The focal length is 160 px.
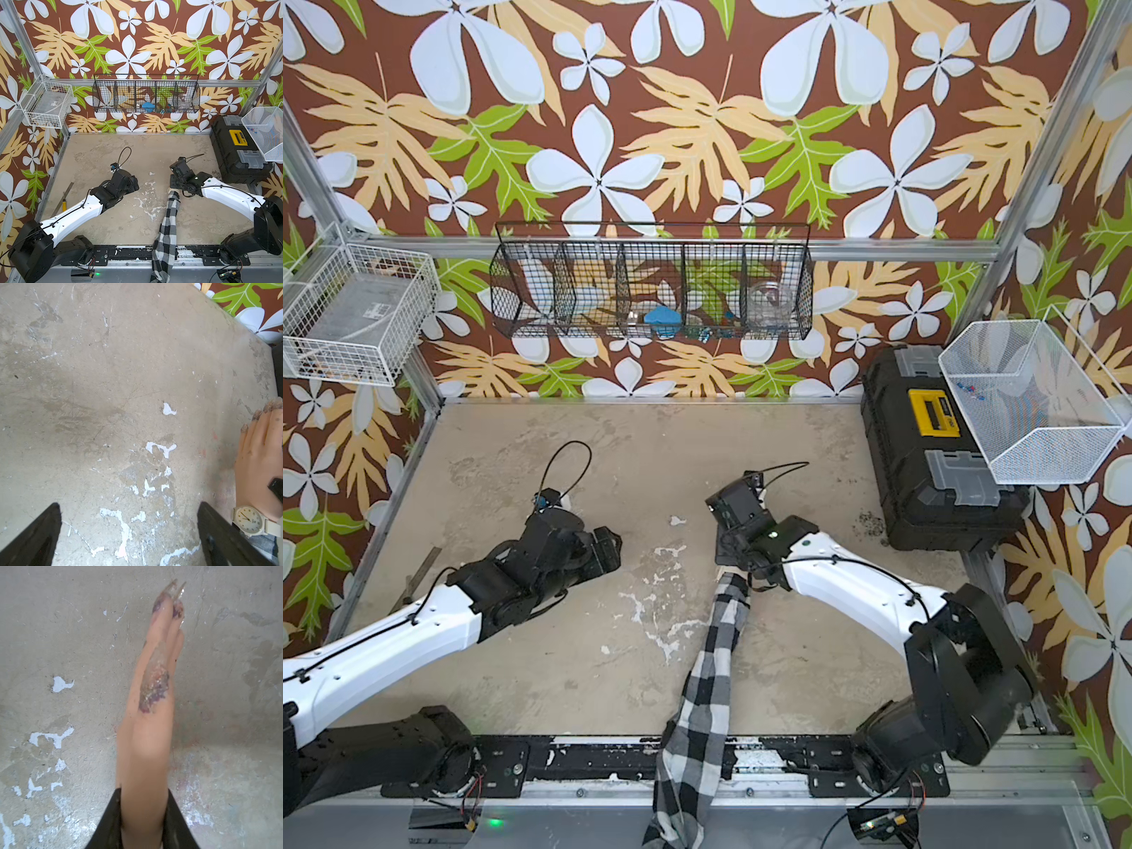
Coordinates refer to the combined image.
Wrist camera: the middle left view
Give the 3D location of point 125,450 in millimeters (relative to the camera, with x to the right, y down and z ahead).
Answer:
(-23, 35, 230)

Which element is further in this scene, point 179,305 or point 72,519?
point 179,305

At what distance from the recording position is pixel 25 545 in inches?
2.42

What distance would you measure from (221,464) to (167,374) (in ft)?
0.66

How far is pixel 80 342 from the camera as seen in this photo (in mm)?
223

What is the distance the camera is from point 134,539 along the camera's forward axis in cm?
21.4

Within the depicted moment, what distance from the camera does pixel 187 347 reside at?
344 mm

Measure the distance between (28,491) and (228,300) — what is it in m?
0.64

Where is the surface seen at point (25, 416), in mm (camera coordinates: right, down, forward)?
(-134, -9, 174)

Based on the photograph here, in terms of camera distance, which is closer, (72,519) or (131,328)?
(72,519)

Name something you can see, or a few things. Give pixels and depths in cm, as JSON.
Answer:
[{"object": "watch", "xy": [248, 519], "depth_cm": 21.9}]

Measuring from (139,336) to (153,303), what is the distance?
0.297 feet

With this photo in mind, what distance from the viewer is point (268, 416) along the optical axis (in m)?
0.26

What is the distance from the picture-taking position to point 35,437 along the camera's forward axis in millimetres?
175

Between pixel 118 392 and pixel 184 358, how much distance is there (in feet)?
0.57

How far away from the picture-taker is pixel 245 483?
0.24 m

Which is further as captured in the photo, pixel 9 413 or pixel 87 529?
pixel 87 529

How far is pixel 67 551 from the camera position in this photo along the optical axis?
6.83 inches
